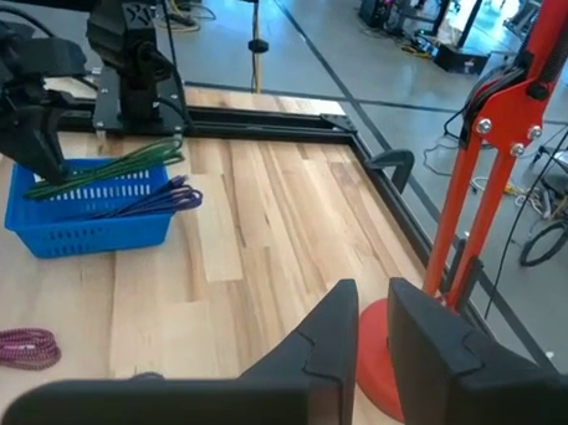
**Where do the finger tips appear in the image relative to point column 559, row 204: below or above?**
below

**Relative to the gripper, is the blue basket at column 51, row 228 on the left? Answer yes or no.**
yes

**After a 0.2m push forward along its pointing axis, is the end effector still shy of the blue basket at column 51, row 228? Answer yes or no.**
yes

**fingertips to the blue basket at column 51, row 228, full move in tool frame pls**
left 0.292m, down 0.084m and forward 0.270m

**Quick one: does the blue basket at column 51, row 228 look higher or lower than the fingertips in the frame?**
higher

